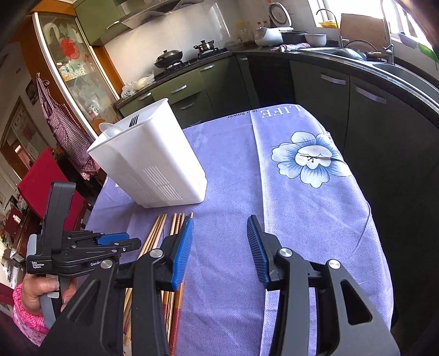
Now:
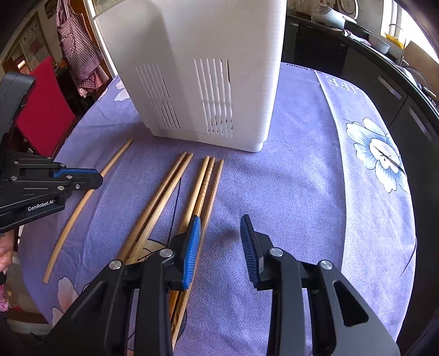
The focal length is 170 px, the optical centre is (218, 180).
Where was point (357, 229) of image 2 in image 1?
[280, 228]
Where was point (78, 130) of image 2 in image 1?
[95, 212]
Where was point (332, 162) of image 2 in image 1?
[254, 188]
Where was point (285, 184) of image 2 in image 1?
[220, 216]
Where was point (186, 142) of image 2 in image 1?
[162, 207]
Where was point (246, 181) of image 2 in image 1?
[196, 222]
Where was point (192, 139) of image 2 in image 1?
[165, 205]
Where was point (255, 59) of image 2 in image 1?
[165, 162]
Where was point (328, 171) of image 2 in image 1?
[251, 196]
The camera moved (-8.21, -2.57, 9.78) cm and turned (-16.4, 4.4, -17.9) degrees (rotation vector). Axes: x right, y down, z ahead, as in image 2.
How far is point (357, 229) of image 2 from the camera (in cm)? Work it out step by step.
In image 1: (280, 228)
Lens distortion: too large to triangulate
Depth: about 11.5 cm
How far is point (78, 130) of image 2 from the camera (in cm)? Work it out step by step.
In image 1: (95, 212)
Lens distortion: too large to triangulate
Depth: about 23.5 cm
